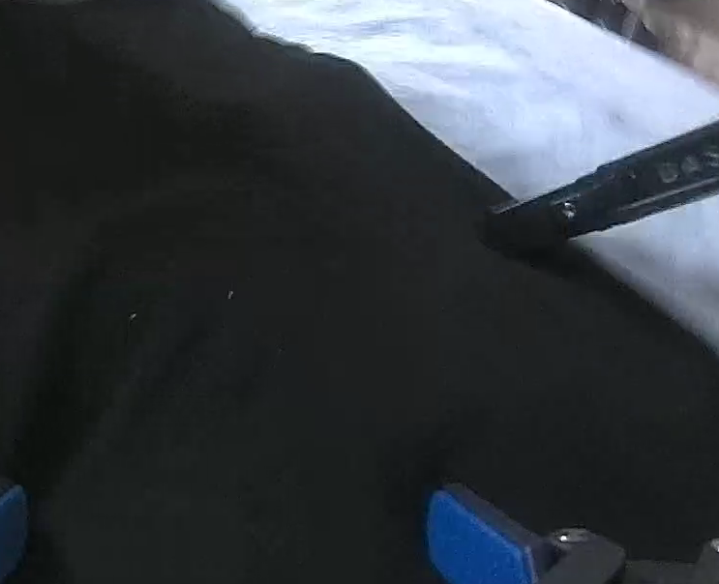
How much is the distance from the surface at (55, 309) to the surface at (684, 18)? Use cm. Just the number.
190.3

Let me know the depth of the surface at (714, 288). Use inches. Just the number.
11.9

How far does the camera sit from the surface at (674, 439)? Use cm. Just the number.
21.1

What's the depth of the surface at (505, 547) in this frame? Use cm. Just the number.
10.7

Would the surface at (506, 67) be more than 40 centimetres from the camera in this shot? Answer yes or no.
yes

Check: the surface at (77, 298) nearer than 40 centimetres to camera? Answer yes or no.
yes

